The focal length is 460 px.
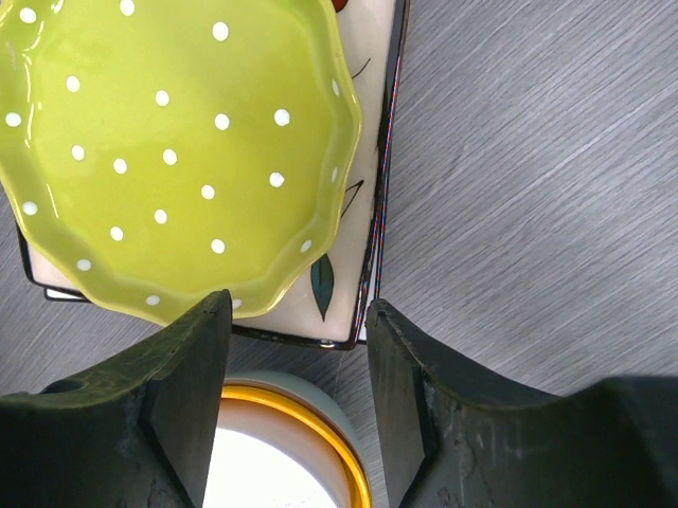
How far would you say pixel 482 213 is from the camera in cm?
24.1

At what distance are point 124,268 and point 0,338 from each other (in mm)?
179

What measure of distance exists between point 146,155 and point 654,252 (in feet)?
0.837

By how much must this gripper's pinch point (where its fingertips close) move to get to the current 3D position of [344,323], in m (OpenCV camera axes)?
(0.017, 0.019, 0.090)

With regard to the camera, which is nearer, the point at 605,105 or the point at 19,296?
the point at 605,105

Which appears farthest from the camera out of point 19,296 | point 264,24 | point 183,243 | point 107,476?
point 19,296

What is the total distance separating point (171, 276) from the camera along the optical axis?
243 mm

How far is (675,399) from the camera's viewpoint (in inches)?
1.41

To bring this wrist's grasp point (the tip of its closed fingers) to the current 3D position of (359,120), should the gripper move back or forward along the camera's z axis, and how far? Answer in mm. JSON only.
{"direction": "forward", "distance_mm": 43}

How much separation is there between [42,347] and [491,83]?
1.149 feet

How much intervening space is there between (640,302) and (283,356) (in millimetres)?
196

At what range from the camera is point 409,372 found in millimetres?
90

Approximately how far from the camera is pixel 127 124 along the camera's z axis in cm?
22.5

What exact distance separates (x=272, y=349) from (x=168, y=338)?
19.1cm

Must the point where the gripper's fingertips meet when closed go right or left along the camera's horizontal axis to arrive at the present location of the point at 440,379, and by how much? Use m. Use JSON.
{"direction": "right", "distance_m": 0.032}

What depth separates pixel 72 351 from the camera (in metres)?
0.324

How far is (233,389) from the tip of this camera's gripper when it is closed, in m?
0.081

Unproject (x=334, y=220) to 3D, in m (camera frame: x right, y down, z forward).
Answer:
(-0.003, -0.015, 0.205)

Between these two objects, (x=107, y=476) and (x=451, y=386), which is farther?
(x=451, y=386)

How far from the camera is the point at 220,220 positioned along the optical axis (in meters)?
0.229

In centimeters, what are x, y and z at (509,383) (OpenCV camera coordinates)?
(3.0, 2.3, 8.2)

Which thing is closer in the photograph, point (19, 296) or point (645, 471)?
point (645, 471)

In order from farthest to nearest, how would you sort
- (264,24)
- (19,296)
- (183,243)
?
(19,296), (183,243), (264,24)

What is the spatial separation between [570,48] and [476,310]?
0.441 ft

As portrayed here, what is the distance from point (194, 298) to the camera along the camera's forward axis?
0.242 meters

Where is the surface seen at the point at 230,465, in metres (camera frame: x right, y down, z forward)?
(-0.049, 0.094, 0.199)

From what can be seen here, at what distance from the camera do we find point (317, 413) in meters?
0.218
